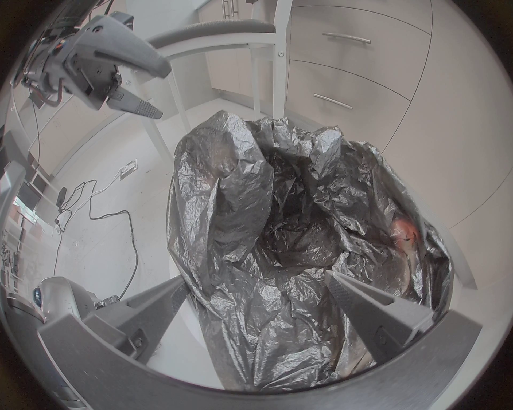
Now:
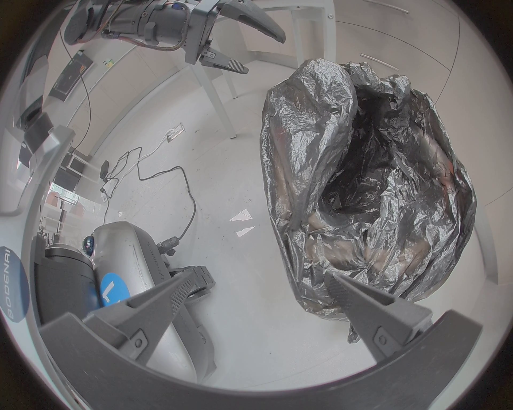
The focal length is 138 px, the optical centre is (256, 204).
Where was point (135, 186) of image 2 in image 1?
[86, 224]
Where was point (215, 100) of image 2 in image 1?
[159, 146]
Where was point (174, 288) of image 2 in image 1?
on the gripper
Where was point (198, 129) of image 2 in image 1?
[150, 169]
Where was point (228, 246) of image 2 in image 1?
hidden
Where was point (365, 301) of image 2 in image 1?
on the gripper
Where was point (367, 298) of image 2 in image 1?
on the gripper
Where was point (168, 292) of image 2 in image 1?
on the gripper
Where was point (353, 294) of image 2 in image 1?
on the gripper
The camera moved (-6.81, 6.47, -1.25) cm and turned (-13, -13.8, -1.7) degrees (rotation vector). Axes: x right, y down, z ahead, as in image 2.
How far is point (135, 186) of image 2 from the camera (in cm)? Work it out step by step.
Same point in image 1: (86, 224)
Lens distortion: too large to triangulate
Depth ≈ 60.7 cm
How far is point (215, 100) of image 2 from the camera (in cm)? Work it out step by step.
Same point in image 1: (159, 146)
Lens distortion: too large to triangulate
Depth ≈ 35.7 cm
